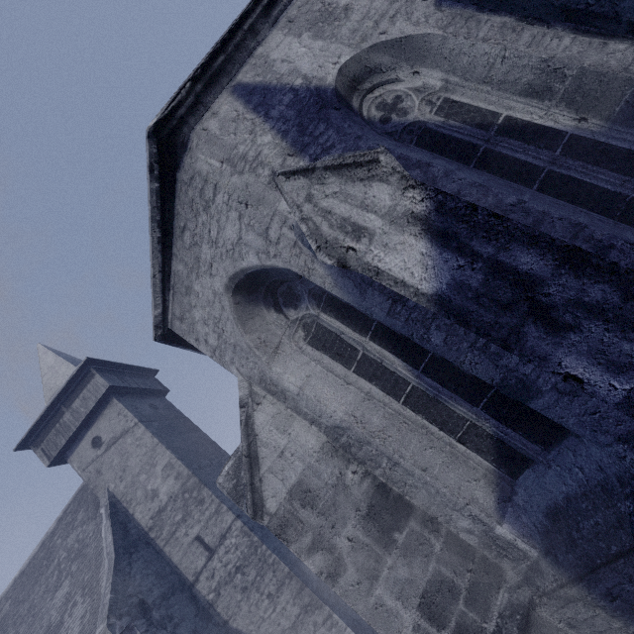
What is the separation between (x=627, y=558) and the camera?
2342mm

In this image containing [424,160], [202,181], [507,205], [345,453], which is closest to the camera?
[507,205]

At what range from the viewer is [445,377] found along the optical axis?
3240 mm

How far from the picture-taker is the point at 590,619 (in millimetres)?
2660

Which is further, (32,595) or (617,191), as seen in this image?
(32,595)

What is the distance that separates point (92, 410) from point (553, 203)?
15747 millimetres

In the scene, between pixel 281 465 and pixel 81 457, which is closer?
pixel 281 465

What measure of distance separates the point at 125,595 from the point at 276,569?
4.32 metres

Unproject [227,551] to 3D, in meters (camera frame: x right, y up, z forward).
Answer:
(-3.01, -7.86, 10.63)

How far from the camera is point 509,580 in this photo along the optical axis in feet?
10.1

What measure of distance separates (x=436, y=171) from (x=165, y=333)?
420 centimetres

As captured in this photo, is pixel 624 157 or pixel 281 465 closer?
pixel 624 157

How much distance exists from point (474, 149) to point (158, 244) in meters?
3.70

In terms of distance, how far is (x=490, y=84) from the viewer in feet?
9.94

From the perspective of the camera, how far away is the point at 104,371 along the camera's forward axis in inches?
544

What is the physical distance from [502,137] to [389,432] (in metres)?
3.11

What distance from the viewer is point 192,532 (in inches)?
434

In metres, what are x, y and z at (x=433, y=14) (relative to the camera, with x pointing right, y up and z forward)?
(1.17, 3.04, 3.19)

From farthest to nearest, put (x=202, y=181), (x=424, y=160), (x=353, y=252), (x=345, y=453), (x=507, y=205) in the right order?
(x=345, y=453)
(x=202, y=181)
(x=424, y=160)
(x=507, y=205)
(x=353, y=252)

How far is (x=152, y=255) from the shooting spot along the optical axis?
13.3 feet

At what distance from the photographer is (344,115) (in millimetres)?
3104

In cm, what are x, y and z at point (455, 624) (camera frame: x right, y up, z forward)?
(127, -283, 291)

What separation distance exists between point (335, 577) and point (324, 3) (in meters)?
6.08
